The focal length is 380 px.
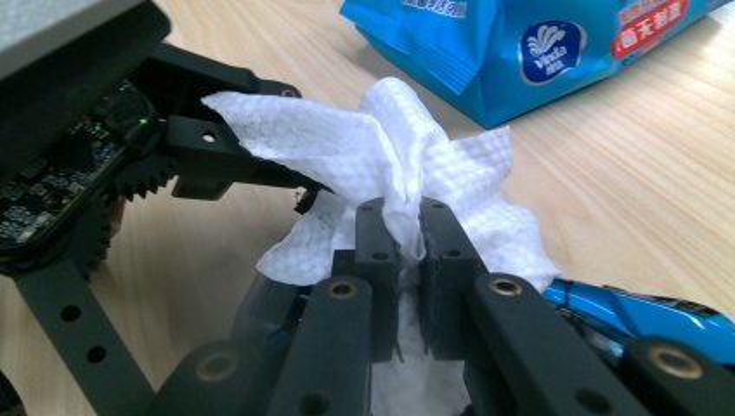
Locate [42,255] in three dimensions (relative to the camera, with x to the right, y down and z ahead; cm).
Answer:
(-6.8, 1.0, 7.9)

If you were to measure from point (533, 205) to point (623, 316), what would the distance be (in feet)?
0.203

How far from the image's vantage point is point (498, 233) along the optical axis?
0.100 meters

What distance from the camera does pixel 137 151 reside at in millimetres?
94

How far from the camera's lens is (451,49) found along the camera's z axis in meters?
0.169

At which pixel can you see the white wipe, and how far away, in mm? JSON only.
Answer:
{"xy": [390, 137], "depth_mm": 98}

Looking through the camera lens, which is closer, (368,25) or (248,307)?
(248,307)

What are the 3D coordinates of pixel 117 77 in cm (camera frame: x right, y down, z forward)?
(-4.0, -2.1, 6.0)

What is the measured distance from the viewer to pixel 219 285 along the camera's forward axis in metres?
0.151

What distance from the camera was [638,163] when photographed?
16.4 centimetres

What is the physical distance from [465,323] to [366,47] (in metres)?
0.214

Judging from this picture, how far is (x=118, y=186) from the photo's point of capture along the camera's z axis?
3.73 inches

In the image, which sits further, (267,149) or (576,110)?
(576,110)

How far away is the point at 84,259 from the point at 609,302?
0.136 meters

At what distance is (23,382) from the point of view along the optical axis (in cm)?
13.7

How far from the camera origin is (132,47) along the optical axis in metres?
0.060

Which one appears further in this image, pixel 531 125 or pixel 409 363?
pixel 531 125

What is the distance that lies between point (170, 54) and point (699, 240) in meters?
0.191
